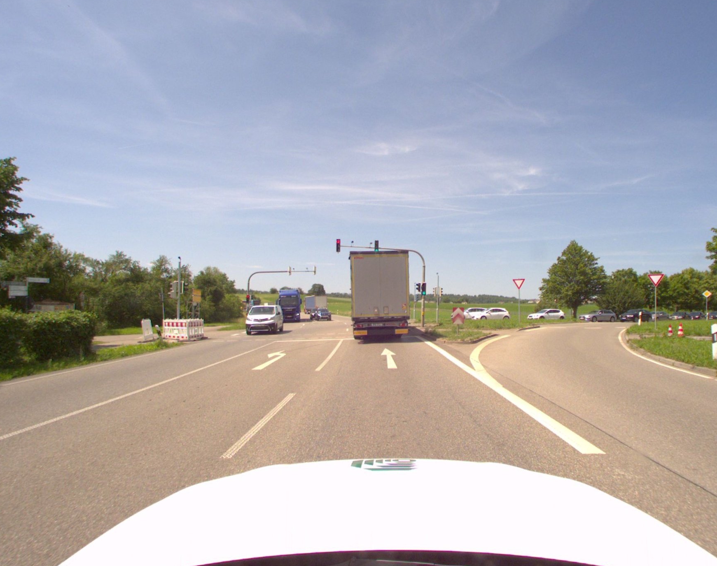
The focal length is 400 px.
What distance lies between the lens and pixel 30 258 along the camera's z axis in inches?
1053

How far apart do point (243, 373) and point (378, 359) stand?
4041 mm

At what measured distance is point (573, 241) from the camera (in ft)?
179

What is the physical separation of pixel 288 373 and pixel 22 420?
4861 millimetres

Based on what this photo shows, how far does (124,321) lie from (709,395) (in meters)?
38.4

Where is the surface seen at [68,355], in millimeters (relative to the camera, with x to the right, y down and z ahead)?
(-9359, 2337, 13323)

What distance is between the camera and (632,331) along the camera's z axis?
873 inches

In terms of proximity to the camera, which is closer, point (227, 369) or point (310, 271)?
point (227, 369)

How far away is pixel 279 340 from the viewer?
65.4 ft

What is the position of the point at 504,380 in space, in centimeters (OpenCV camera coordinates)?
(313, 205, 826)

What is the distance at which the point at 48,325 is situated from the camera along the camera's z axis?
12.5 meters

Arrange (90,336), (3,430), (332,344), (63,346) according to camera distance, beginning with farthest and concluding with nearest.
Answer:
(332,344) > (90,336) > (63,346) > (3,430)

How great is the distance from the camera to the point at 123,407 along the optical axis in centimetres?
637

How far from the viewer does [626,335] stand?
21334mm

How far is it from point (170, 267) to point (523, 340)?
1573 inches

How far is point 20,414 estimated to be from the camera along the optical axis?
611 cm

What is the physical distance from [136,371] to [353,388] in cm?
635

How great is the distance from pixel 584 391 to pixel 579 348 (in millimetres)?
8841

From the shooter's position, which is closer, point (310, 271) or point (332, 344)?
point (332, 344)

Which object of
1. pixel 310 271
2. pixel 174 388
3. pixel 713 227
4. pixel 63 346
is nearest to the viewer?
pixel 174 388

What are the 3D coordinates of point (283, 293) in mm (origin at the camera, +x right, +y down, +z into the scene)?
(-8792, 1320, 47985)

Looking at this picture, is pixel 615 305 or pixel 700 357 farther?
pixel 615 305

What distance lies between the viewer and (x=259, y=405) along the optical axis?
20.7 feet
